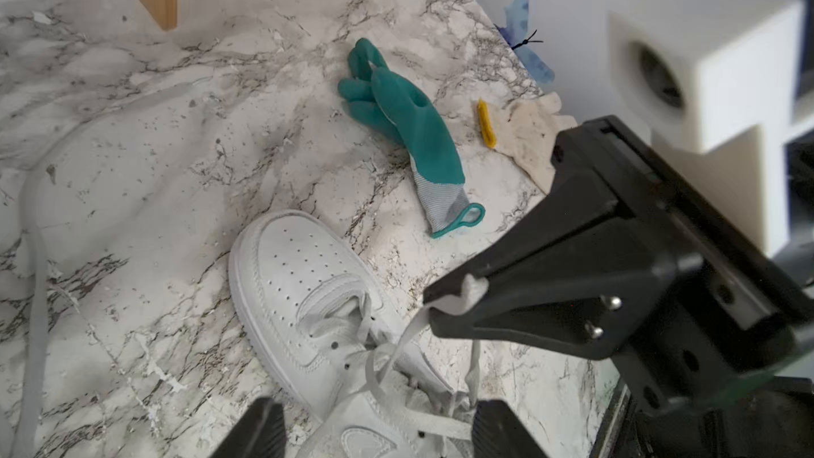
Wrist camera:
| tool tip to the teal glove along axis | 0.31 metres |
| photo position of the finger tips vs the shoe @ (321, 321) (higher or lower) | lower |
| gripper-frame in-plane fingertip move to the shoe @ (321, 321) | 0.03 metres to the left; 0.08 metres down |
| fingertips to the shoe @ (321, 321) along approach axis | 0.11 metres |
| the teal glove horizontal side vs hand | right |
